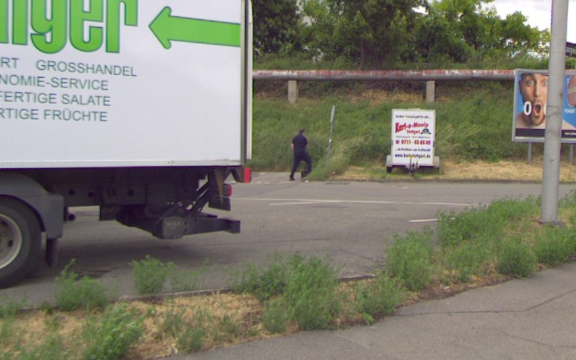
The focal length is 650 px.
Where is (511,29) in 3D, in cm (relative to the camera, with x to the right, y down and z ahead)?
(1588, -1025, 4482)

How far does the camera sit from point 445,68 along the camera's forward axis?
31.4m

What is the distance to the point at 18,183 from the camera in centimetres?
575

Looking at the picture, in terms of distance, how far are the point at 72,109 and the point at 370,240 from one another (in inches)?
156

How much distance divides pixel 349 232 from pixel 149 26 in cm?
415

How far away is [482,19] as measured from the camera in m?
42.7

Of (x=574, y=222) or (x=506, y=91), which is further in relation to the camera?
(x=506, y=91)

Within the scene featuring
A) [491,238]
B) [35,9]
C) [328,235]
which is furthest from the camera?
[328,235]

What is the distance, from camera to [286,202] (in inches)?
519

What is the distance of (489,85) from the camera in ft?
106

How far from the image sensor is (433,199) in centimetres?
1399

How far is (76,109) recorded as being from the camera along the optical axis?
5.88m

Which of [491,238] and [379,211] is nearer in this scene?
[491,238]

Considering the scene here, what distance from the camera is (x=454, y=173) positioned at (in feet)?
74.4

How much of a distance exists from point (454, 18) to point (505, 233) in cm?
3701

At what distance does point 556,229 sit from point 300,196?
25.2 ft

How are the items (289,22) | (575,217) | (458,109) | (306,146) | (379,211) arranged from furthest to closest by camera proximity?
(289,22) > (458,109) > (306,146) > (379,211) > (575,217)

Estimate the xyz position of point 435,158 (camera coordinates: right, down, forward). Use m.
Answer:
(5.21, -0.72, 22.64)

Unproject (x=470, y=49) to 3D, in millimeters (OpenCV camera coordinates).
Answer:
(11797, -8099, 40913)

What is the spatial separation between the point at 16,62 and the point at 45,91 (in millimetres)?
314

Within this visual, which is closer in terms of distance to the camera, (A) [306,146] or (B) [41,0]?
(B) [41,0]

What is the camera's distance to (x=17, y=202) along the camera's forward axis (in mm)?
5799

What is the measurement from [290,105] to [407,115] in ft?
34.0
